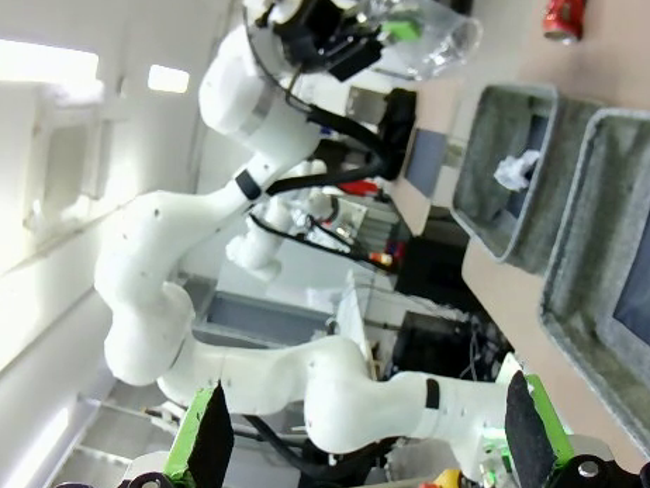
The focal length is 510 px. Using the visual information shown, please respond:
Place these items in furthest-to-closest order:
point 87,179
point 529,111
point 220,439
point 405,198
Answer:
1. point 87,179
2. point 405,198
3. point 529,111
4. point 220,439

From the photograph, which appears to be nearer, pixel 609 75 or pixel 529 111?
pixel 609 75

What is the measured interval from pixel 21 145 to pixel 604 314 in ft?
8.210

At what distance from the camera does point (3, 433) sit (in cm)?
231.3

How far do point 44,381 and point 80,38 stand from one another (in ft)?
6.725

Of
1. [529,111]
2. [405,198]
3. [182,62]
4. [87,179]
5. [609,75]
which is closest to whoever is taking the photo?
[609,75]

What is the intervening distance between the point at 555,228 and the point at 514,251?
0.056m

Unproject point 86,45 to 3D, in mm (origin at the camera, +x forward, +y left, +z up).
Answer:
(2604, 1363, 1146)

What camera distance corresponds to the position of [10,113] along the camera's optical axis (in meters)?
2.019

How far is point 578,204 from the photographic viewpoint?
1.508 ft

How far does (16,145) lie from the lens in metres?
2.121

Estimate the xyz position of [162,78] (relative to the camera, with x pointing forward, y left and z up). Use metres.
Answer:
(3.886, 1.303, 1.341)

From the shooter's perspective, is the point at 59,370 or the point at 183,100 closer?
the point at 59,370

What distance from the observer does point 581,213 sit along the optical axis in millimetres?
462

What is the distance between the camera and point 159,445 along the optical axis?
342.2cm

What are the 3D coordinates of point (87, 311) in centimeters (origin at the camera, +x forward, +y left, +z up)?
(338.3, 167.8, -47.1)

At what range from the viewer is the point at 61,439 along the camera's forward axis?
10.032 feet

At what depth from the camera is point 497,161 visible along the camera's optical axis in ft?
2.652

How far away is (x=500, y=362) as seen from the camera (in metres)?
2.434

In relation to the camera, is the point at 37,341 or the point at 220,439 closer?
the point at 220,439

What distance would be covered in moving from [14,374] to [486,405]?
2593 millimetres

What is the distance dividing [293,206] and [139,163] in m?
2.514

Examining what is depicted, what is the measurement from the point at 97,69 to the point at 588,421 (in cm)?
311.9
